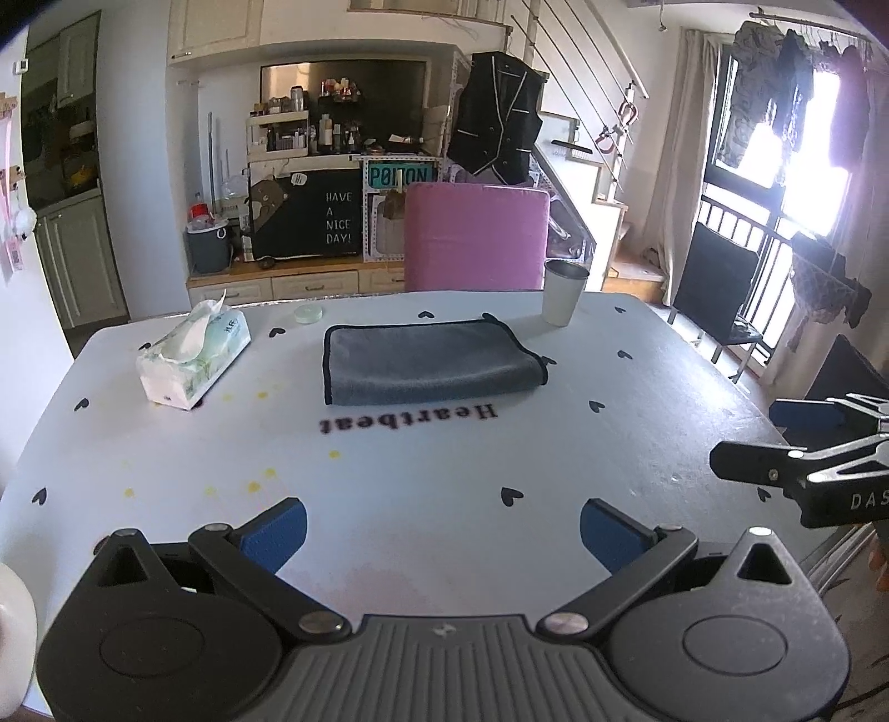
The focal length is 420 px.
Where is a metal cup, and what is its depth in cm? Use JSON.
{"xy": [562, 292], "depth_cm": 67.1}
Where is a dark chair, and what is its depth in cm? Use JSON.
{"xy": [716, 289], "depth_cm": 152.9}
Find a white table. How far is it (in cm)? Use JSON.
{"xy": [422, 472], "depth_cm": 43.7}
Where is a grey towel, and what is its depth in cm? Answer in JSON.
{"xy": [425, 364], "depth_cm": 56.8}
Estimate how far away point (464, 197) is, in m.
1.79
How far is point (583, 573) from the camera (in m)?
0.35
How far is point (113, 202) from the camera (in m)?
1.45
